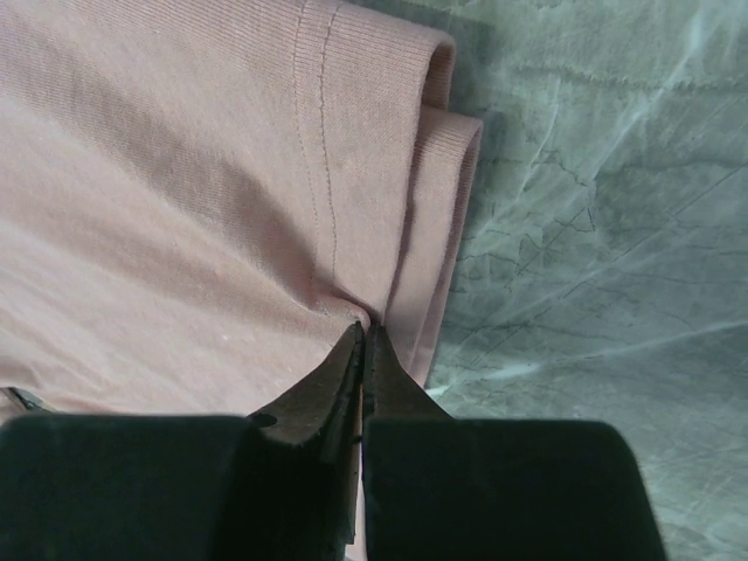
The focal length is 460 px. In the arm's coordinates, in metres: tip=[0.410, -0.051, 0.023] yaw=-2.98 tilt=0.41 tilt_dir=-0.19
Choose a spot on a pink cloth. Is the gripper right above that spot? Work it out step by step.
Pink cloth: at (235, 180)
Spot straight below the gripper: (375, 318)
Error right in the image ≈ -0.042 m
Error up in the image ≈ 0.045 m
Image right, in the arm's axes = (cos(yaw), sin(yaw)) = (cos(-2.98), sin(-2.98)) = (-0.987, -0.161)
Image up, in the arm's axes = (-sin(yaw), cos(yaw)) = (0.161, -0.987)
Move = error right × image right + error up × image up = -0.042 × (-0.987, -0.161) + 0.045 × (0.161, -0.987) = (0.049, -0.038) m
Goal = tip + move = (0.410, -0.051) + (0.049, -0.038) = (0.459, -0.089) m
Length of the move = √(0.049² + (-0.038)²) = 0.062 m
Lined up (within 0.02 m)? 0.062 ≥ 0.02, so no
